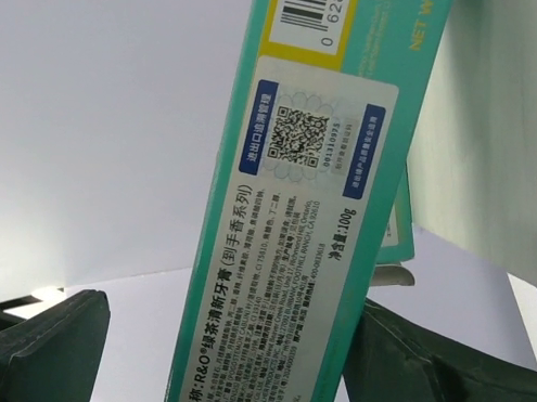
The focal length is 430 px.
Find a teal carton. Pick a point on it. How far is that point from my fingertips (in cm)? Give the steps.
Where the fingertips would meet: at (212, 285), depth ≈ 14.9 cm
Teal carton: at (340, 48), depth ≈ 9.6 cm
Forward = object depth − fingertip depth = 9.6 − 14.9 = -5.3 cm
Right of the fingertips ≈ 3.0 cm
Down from the fingertips ≈ -6.0 cm
Straight-line distance = √(forward² + right² + down²) = √((-5.3)² + 3.0² + (-6.0)²) = 8.5 cm
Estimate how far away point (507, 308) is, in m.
0.820
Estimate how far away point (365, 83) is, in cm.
9.8
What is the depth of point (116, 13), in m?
0.350
